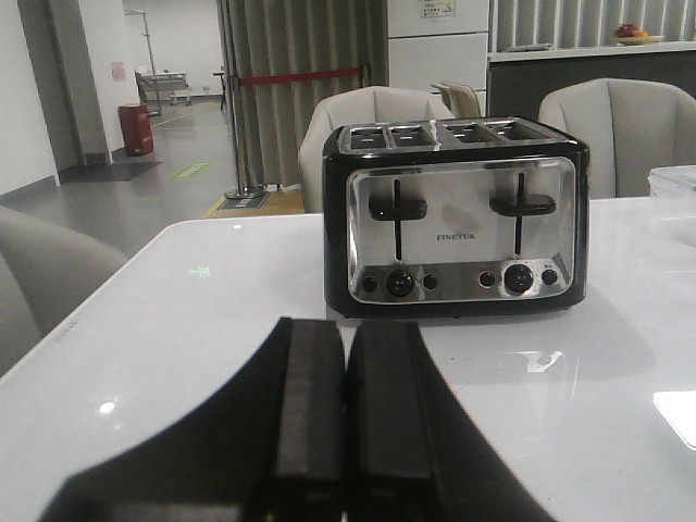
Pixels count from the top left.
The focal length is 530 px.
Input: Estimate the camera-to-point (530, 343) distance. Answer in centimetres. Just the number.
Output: 50.2
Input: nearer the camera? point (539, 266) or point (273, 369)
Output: point (273, 369)
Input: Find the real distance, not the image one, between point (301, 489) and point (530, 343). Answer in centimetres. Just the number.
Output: 47.0
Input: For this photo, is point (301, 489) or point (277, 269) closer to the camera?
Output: point (301, 489)
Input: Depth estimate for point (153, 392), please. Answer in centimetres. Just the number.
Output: 46.3
